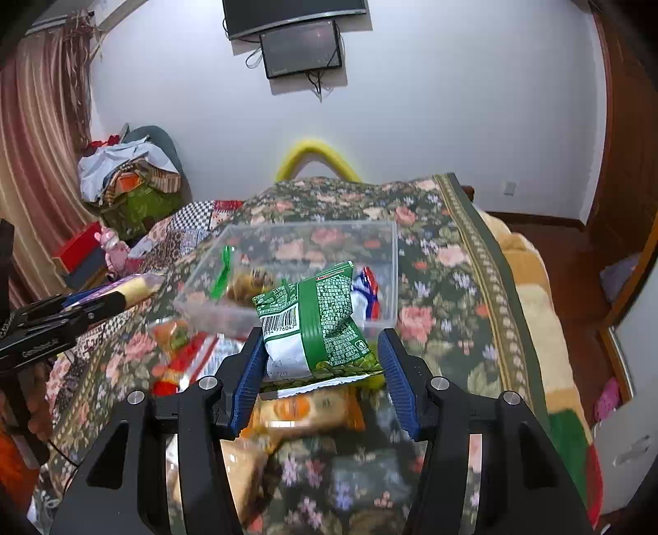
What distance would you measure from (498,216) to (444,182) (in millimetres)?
1231

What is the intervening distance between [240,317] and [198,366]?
0.225 feet

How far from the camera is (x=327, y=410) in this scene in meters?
0.190

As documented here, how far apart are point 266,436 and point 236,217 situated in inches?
20.34

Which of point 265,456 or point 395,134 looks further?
point 395,134

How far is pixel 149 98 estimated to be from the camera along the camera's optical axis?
1.113 metres

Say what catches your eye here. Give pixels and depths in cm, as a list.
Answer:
- green strip (223, 274): 28.9 cm
- loose snacks (304, 412): 18.9 cm
- green snack bag (317, 325): 10.1 cm

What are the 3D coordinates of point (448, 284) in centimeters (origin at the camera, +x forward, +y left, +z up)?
(31.2, -17.0, -1.5)

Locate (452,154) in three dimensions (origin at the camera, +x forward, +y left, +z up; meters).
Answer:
(1.209, -0.757, 0.686)

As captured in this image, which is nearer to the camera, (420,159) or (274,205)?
(274,205)

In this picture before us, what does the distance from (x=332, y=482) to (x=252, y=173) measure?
1.586 metres

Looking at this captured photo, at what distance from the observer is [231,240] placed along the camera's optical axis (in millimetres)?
380

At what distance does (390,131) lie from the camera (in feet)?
3.931

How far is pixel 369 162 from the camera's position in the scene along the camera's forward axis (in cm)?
134.0

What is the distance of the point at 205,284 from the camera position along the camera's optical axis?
0.320 m

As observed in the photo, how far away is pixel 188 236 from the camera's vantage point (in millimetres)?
899

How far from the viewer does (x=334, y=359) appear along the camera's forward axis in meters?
0.100

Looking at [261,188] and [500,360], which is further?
[261,188]
